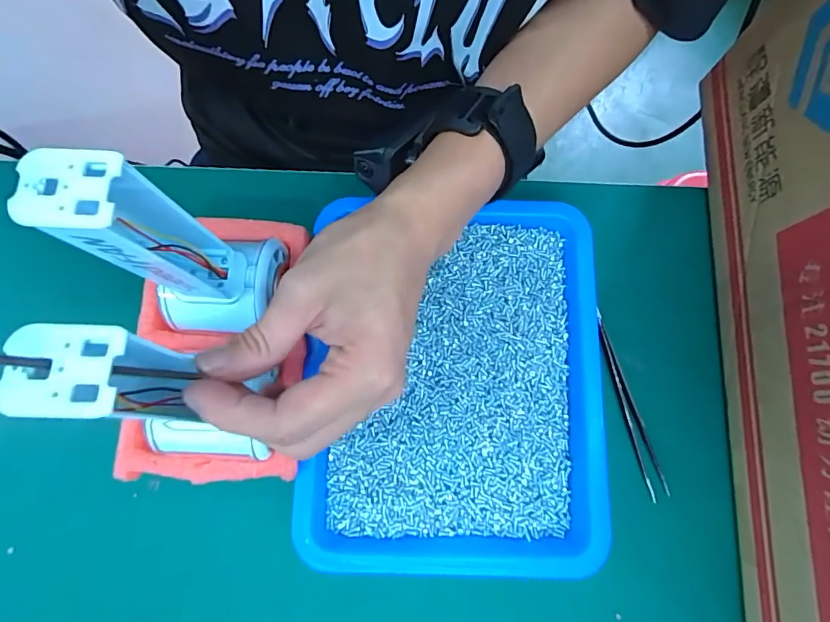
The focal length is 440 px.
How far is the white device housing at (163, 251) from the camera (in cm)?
19.8
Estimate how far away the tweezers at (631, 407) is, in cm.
27.8
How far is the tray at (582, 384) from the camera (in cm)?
27.1
